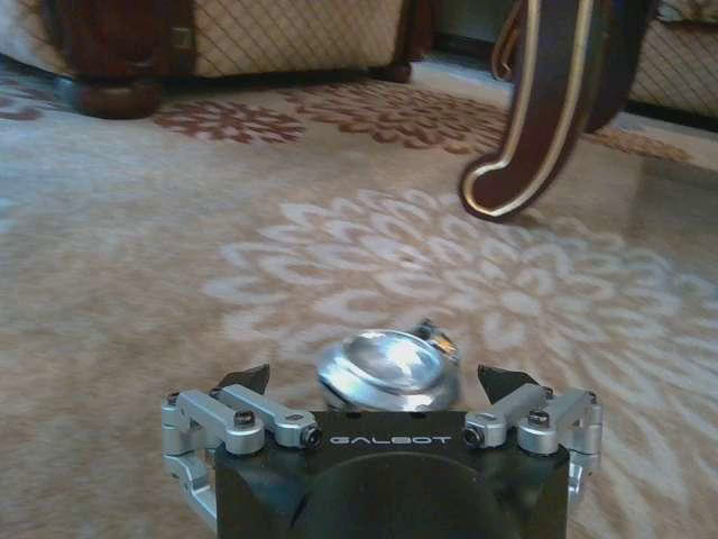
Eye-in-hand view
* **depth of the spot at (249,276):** 32 cm
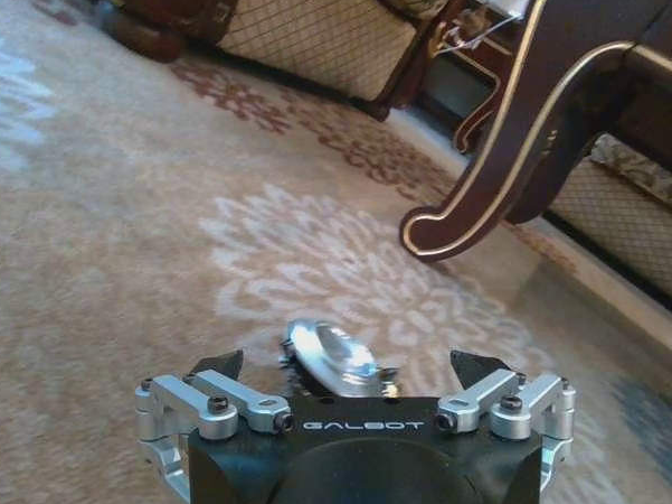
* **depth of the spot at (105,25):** 63 cm
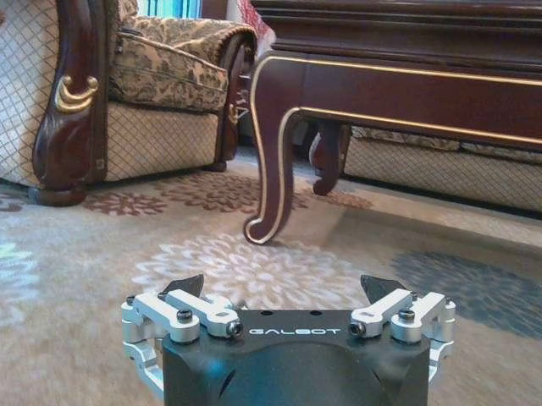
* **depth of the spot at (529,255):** 99 cm
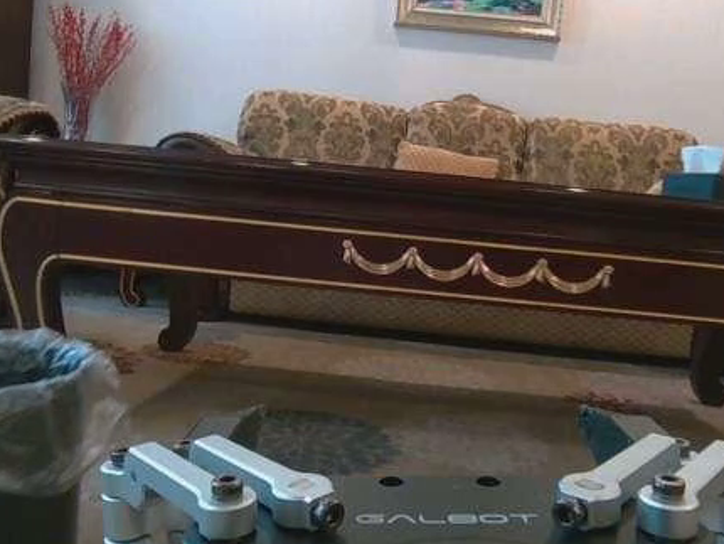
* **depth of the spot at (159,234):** 116 cm
